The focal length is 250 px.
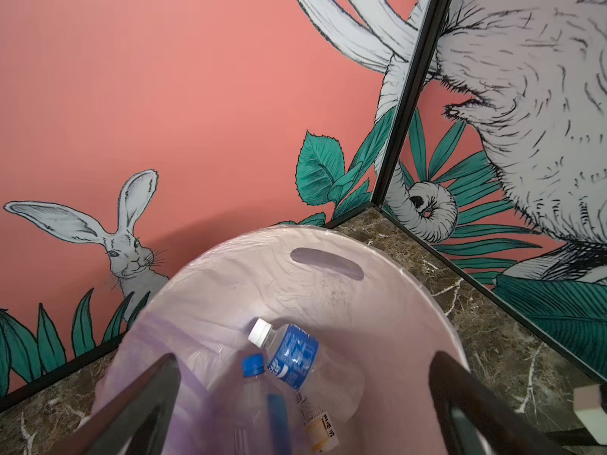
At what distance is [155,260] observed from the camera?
18.50 inches

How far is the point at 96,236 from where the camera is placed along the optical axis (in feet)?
1.258

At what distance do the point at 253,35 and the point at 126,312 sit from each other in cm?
50.9

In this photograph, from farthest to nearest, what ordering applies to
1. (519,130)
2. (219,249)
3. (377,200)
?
(377,200)
(519,130)
(219,249)

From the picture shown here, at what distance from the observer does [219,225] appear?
1.696 feet

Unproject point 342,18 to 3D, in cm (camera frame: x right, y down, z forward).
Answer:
(6.6, -33.7, 42.9)

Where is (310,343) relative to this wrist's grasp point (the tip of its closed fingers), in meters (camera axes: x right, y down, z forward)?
(0.011, 0.099, 0.258)

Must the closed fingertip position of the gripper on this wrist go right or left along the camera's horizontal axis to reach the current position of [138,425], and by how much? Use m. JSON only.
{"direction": "left", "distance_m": 0.045}

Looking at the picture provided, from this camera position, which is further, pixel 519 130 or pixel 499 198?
pixel 499 198

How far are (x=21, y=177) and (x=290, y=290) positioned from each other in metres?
0.345

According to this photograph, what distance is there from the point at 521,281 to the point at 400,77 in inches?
20.67

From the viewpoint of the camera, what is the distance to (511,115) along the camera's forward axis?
492 millimetres

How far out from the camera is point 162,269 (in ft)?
1.607

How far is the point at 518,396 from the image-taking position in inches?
18.17

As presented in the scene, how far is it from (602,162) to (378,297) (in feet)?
1.523

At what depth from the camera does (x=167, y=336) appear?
23.7 cm

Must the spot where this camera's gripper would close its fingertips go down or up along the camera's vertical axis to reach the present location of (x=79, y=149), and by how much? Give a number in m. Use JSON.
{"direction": "up", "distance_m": 0.139}

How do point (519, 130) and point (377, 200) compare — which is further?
point (377, 200)

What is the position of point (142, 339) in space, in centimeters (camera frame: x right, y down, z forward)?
(-12.9, 8.3, 20.5)

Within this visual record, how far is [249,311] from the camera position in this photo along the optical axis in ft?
1.131

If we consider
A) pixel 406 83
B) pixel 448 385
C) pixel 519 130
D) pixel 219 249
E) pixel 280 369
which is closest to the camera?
pixel 448 385

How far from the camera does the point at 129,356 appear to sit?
0.630 ft

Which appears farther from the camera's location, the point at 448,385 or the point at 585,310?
the point at 585,310

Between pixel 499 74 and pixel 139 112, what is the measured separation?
24.63 inches

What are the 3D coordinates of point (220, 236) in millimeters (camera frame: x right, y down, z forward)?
(-174, 16, 534)

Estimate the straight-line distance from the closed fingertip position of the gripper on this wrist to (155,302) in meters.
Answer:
0.174

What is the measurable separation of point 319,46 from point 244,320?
0.434 metres
